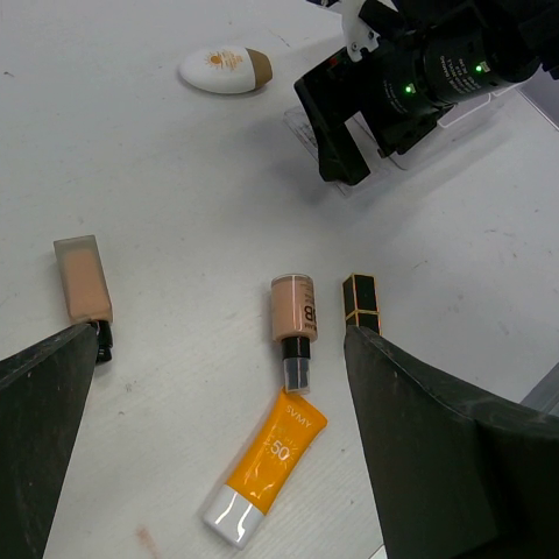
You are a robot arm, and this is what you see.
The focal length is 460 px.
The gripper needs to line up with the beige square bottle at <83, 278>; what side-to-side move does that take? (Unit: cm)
left 10.9 cm

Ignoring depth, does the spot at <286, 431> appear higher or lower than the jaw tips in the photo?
lower

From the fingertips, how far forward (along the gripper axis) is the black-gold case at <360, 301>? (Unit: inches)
approximately 6.3 in

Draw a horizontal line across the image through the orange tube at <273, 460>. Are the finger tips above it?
yes

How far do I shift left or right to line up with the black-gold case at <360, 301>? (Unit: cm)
right 11.4 cm

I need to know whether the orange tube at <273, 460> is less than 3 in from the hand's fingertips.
no

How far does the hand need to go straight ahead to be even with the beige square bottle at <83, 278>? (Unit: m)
approximately 0.137 m

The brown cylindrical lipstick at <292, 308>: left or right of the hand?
right

